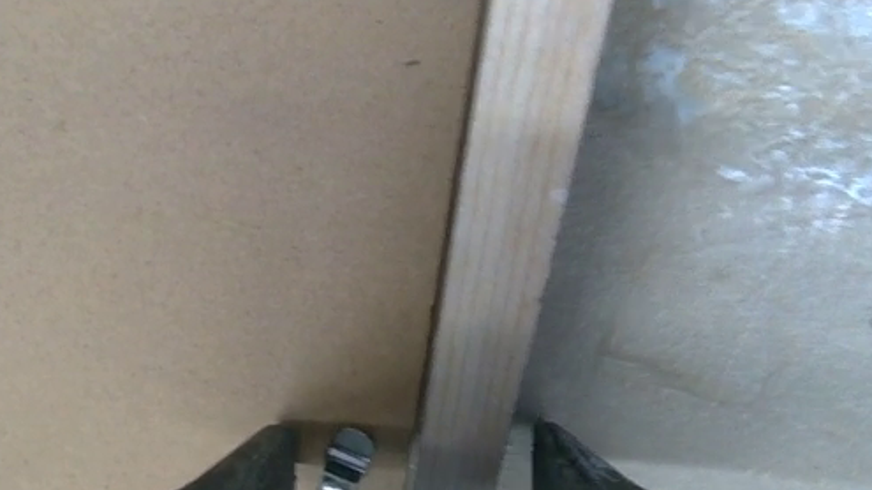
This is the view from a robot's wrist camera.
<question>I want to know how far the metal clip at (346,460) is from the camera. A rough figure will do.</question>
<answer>About 0.16m</answer>
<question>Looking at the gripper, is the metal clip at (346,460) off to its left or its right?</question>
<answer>Left</answer>
